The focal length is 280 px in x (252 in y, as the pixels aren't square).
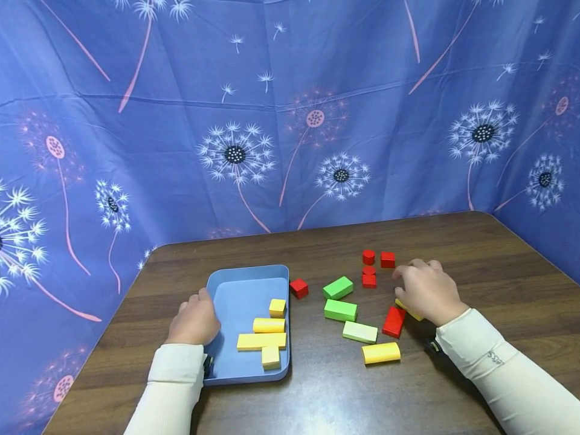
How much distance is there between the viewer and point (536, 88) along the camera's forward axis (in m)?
0.65

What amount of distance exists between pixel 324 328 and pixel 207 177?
47.9 cm

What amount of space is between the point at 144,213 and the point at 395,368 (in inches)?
28.05

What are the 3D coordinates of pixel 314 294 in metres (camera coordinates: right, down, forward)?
(0.056, 0.194, 0.639)

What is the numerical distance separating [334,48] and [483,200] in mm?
664

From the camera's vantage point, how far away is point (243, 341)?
52.5 cm

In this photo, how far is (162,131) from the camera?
0.64 m

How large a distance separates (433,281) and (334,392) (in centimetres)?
25.8

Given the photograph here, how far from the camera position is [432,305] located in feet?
1.43

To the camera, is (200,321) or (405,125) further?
(405,125)

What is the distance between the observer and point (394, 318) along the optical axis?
0.54 metres

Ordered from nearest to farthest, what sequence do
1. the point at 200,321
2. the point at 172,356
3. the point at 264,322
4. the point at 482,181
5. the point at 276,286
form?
1. the point at 172,356
2. the point at 200,321
3. the point at 264,322
4. the point at 276,286
5. the point at 482,181

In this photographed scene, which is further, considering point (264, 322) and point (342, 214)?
point (342, 214)

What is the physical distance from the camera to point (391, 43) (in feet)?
1.84

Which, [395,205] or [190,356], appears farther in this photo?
[395,205]

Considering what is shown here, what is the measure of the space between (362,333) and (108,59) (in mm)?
750

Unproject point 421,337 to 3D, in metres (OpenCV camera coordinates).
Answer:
(0.244, 0.247, 0.510)

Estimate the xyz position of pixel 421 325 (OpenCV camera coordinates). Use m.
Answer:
(0.254, 0.232, 0.533)

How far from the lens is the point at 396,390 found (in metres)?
0.44

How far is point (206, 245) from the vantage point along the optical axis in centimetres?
85.4

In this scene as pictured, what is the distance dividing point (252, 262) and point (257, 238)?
0.12 m

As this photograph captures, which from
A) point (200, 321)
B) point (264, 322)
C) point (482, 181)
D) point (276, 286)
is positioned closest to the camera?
point (200, 321)

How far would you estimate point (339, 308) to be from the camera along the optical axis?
1.814 ft
